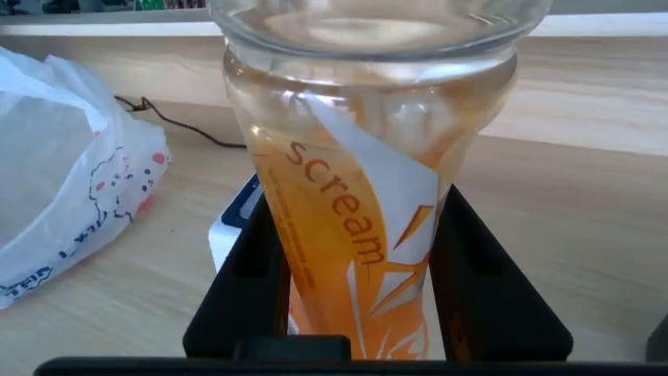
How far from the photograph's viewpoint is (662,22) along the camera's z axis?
28.0 cm

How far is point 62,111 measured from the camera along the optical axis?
35.3 cm

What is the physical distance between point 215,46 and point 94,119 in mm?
333

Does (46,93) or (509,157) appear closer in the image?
(46,93)

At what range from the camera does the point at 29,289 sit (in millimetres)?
313

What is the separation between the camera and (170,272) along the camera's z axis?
0.337 m

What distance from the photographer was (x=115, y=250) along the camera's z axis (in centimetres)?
36.8

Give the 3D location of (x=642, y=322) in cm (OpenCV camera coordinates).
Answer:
(23.6, 9.9, 25.7)

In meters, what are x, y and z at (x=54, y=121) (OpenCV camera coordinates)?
(-0.290, -0.073, 0.354)

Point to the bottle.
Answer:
(364, 209)

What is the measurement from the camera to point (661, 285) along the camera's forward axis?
28.1 centimetres

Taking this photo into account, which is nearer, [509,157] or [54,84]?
[54,84]

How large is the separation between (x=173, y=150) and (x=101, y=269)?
0.248m

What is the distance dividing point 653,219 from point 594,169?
9.3cm

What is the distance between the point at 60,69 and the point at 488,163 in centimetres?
50.5

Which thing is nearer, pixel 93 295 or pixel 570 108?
pixel 93 295

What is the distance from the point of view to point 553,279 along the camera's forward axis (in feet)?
0.967

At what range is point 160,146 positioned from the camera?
17.76 inches
